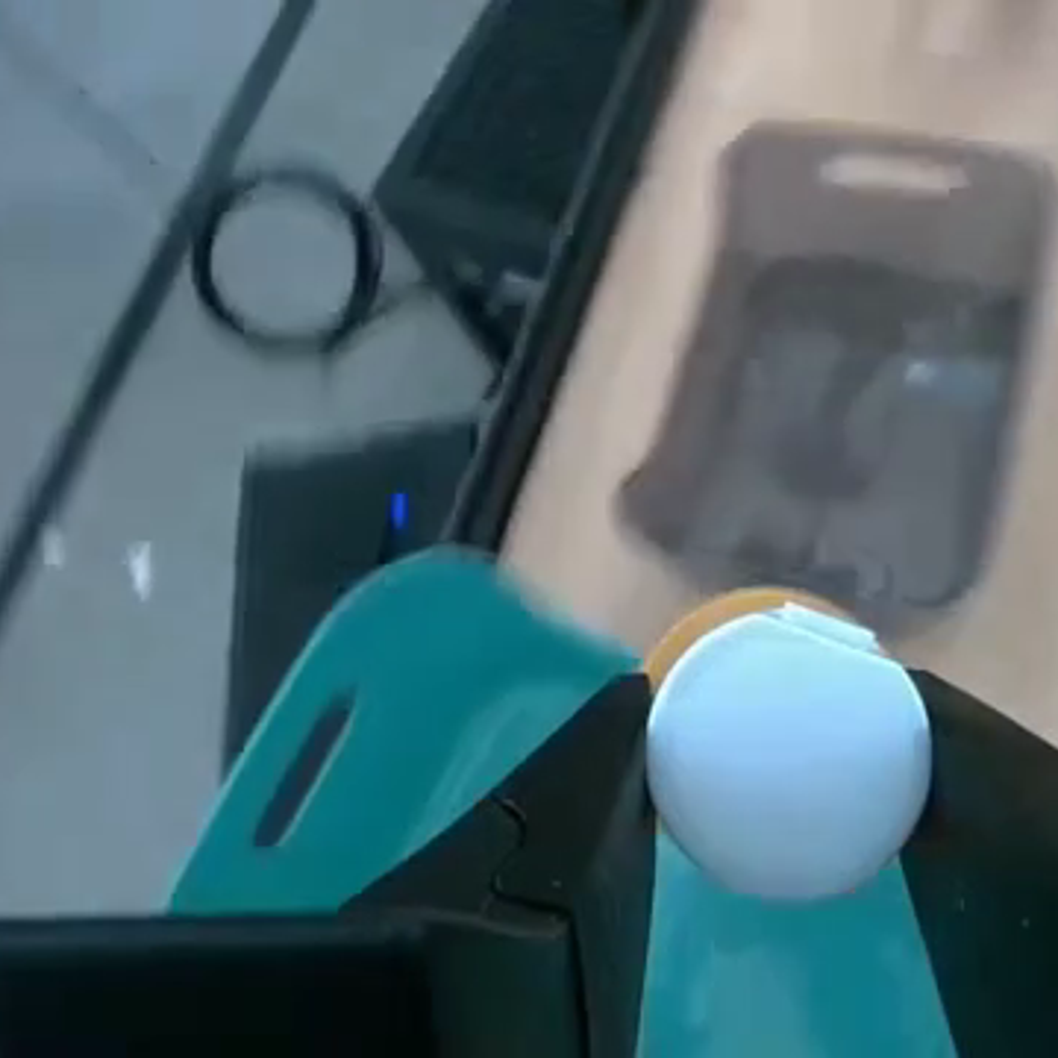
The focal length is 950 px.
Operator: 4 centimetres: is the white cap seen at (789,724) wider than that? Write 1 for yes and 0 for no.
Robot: 0
